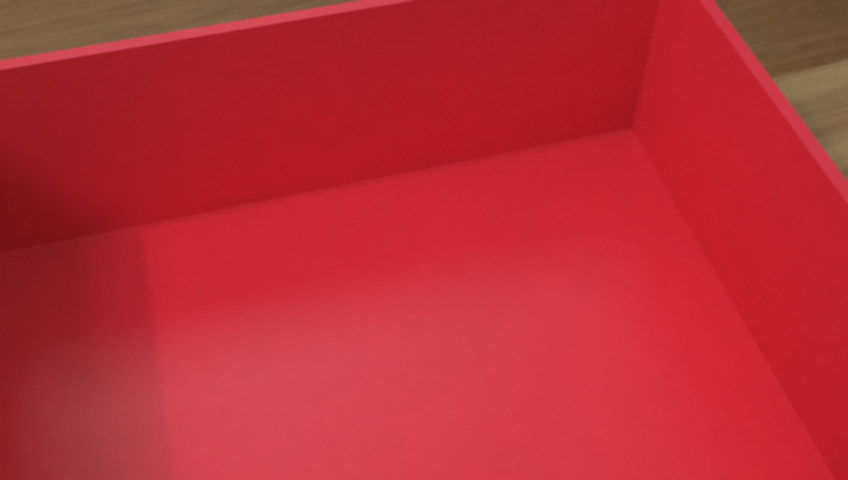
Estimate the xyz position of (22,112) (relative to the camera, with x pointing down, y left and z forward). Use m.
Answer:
(-0.039, 0.124, 0.312)

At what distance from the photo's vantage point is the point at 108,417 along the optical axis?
0.313 meters

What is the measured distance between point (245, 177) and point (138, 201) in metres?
0.038

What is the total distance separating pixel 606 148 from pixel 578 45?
1.96 inches

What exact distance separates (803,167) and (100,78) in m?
0.209

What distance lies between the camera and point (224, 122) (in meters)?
0.337

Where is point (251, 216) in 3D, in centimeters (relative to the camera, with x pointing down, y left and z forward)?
(-0.8, 6.2, 36.5)

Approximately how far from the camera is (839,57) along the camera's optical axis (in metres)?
1.682

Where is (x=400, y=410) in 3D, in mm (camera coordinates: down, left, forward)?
(53, 7, 314)

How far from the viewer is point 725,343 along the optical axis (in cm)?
33.1

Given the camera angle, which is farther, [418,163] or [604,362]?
[418,163]

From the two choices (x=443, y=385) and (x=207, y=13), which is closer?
(x=443, y=385)

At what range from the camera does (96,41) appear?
170.3 cm

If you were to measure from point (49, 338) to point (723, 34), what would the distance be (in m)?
0.235

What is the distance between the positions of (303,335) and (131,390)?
2.23 inches

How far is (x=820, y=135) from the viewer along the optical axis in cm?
39.8

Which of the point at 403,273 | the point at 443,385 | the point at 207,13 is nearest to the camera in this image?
the point at 443,385

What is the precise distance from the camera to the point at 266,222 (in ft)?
1.192

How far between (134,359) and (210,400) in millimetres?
31

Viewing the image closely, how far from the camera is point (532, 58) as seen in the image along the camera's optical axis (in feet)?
1.157

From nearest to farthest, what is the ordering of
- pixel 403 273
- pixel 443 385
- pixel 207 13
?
pixel 443 385 < pixel 403 273 < pixel 207 13

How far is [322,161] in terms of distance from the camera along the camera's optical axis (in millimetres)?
363
